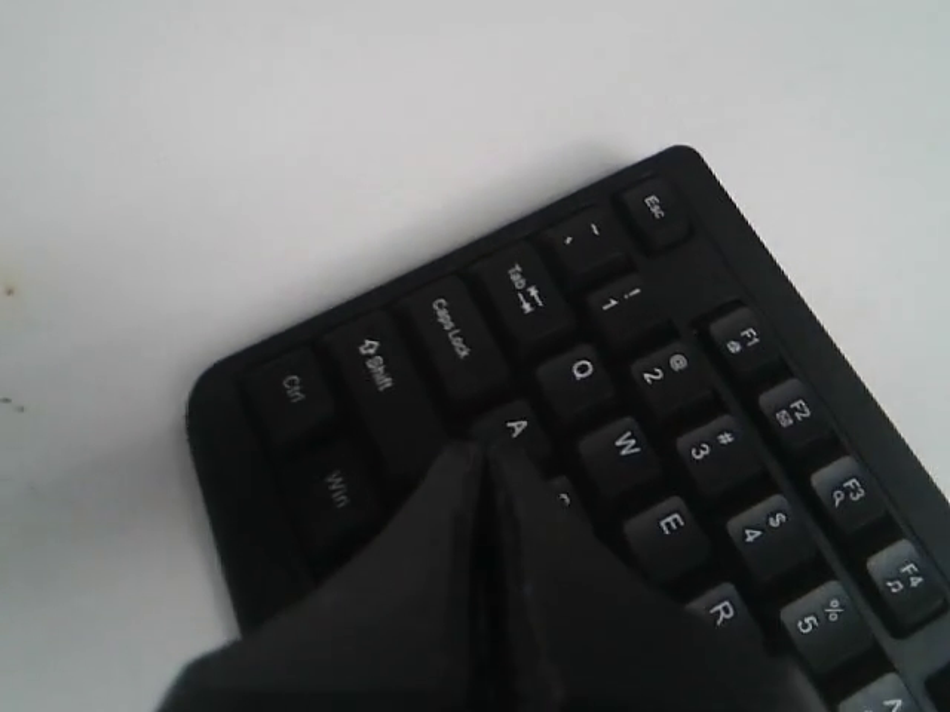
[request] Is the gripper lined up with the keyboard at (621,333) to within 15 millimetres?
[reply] No.
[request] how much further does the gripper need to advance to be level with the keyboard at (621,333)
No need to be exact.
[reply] About 0.05 metres.
